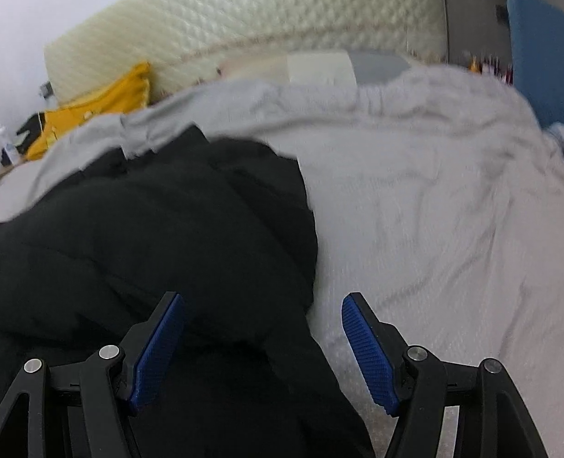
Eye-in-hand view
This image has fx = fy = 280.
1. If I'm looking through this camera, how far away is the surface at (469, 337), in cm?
Estimated at 17.9 cm.
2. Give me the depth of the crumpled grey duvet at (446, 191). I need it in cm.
The depth is 31.0 cm.
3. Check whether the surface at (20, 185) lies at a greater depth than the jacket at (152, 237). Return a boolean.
True
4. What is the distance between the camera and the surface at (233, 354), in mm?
That's 182 mm.
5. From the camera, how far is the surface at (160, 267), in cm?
Somewhere near 16.3 cm.
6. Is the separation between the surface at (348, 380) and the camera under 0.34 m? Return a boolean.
True
